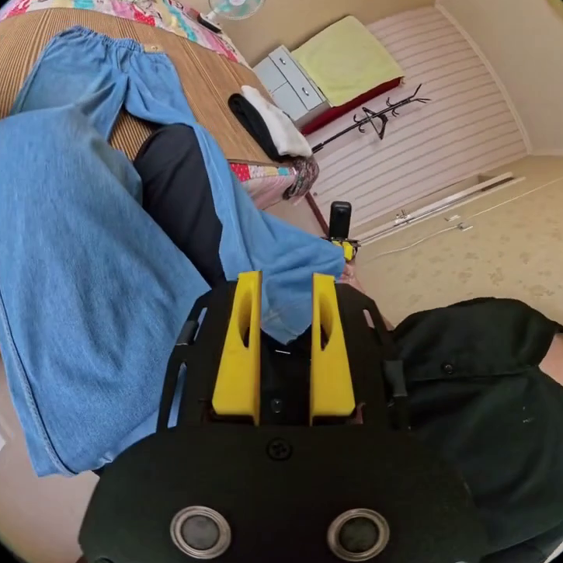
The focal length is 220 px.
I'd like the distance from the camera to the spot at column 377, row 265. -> 1.852m.
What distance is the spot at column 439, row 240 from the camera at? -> 1.515m.
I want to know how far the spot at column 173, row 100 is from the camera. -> 0.600m.
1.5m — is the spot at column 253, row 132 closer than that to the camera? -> Yes.
